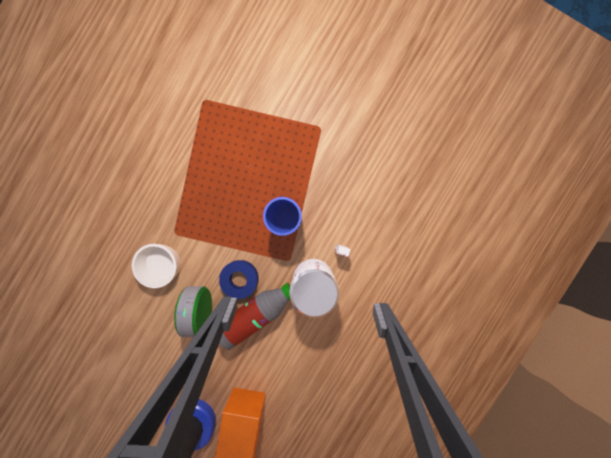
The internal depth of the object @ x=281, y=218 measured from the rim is 87 millimeters.
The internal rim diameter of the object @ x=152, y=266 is 70 millimeters.
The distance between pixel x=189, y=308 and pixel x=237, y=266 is 104 millimeters.
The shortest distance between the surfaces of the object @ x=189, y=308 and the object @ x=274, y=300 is 13 millimeters.
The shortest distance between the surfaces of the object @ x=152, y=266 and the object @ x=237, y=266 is 75 millimeters.
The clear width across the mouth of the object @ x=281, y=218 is 52 millimeters.
